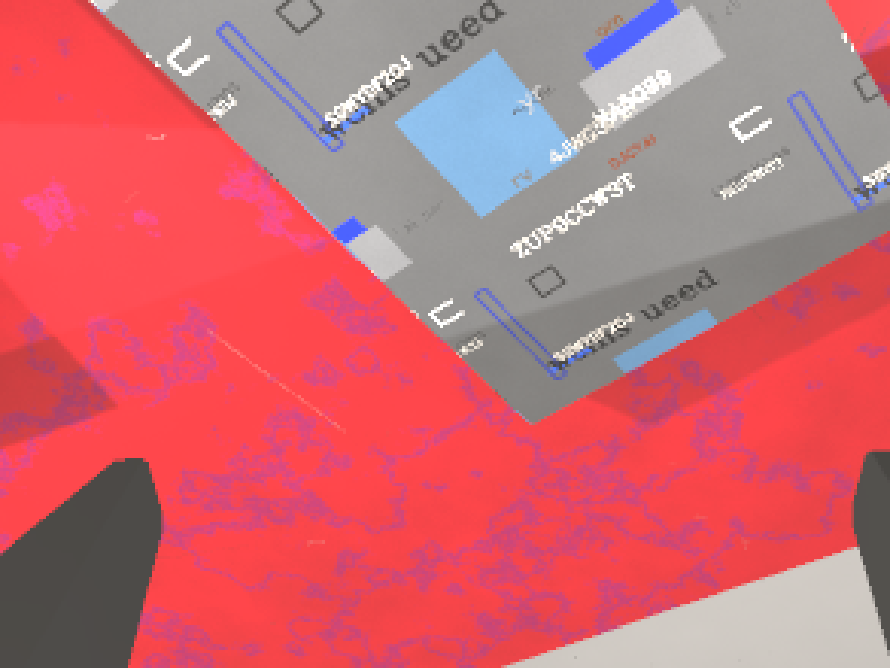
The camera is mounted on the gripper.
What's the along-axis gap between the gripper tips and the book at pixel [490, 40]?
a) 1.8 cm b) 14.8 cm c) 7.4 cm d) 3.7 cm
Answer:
b)
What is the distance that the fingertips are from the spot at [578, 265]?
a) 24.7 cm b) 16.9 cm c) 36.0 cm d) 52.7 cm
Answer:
b)
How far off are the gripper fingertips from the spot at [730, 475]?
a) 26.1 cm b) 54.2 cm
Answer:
a)
